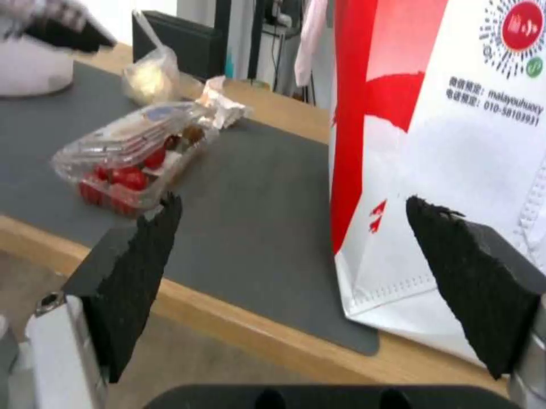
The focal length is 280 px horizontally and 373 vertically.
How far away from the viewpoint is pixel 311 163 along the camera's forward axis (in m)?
0.484

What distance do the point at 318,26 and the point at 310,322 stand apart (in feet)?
0.669

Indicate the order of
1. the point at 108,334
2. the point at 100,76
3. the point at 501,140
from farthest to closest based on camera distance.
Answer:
the point at 100,76 > the point at 501,140 > the point at 108,334

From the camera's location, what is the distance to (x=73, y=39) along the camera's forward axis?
0.247 metres

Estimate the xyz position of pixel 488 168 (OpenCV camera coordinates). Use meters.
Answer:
(0.145, -0.018, 0.183)

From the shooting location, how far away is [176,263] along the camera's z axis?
259 mm

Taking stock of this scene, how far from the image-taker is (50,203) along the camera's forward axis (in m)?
0.271

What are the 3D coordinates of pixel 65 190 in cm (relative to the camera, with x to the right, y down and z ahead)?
(-21.9, -1.2, 29.0)

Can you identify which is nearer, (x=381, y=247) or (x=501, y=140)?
(x=501, y=140)

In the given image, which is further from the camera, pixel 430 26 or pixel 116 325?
pixel 430 26

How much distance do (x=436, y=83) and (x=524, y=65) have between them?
0.157 feet

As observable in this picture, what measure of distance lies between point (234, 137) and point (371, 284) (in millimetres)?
324

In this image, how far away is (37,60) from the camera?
16.40 inches

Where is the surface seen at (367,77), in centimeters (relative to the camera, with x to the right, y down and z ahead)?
(7.5, -7.5, 21.5)

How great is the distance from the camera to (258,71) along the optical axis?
6.003 feet

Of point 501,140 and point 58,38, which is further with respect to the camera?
point 58,38

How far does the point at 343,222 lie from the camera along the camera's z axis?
0.254m

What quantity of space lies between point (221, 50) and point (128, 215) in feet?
1.936

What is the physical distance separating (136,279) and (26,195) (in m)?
0.275

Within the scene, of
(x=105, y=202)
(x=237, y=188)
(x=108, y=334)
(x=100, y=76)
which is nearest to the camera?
(x=108, y=334)

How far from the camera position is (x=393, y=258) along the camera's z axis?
222mm

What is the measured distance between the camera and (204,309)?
0.770ft

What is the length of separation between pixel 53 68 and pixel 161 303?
1.301 ft
